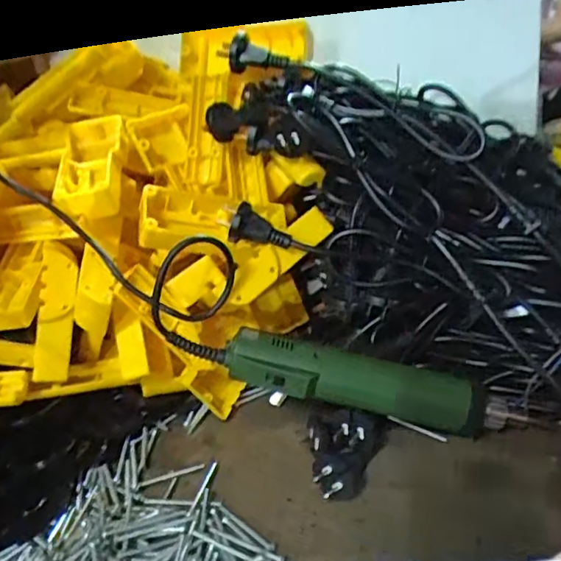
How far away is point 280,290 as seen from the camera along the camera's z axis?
0.505 meters

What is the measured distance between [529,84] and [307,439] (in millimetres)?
373

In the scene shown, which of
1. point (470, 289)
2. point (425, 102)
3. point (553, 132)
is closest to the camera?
point (470, 289)

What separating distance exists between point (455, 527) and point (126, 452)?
0.258 m

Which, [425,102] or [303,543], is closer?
[303,543]

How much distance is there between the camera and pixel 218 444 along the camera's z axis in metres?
0.458

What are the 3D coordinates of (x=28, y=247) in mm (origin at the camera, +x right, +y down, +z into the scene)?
(-213, -28, 477)

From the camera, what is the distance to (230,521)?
0.392m

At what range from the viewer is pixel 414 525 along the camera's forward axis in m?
0.368

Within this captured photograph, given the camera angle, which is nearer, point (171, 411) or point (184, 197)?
point (184, 197)

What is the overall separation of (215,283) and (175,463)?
0.147 meters

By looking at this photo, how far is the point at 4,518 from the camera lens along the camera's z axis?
40.8 centimetres

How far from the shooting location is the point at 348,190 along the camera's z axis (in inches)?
18.16

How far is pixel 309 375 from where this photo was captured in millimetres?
393

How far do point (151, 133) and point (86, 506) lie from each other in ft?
1.009

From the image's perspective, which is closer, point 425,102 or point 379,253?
point 379,253

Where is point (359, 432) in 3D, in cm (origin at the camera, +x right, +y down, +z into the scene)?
(5.7, 11.0, 41.0)

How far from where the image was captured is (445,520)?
0.371 m

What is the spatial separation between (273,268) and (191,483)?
17.4cm

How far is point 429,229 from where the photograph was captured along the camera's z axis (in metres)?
0.436

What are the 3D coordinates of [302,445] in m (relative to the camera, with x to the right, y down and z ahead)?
(0.017, 0.126, 0.432)

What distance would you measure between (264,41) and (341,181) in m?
0.152

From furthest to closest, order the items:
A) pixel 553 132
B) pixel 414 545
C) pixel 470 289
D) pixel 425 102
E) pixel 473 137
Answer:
pixel 553 132 > pixel 425 102 > pixel 473 137 > pixel 470 289 > pixel 414 545
